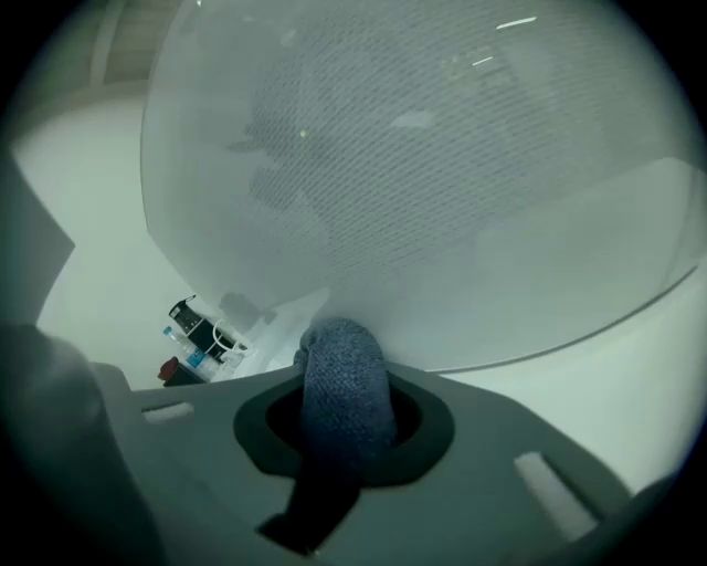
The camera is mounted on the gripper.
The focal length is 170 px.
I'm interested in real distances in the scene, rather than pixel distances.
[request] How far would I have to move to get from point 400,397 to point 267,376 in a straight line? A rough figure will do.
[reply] 0.07 meters
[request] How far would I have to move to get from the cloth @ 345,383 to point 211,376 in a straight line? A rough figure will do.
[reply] 0.64 meters
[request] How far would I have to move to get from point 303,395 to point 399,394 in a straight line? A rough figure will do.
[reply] 0.05 meters
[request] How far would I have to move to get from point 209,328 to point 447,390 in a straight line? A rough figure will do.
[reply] 0.66 meters
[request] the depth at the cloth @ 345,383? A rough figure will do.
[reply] 0.06 meters
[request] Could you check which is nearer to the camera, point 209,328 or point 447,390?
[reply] Point 447,390
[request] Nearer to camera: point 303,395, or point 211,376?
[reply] Point 303,395
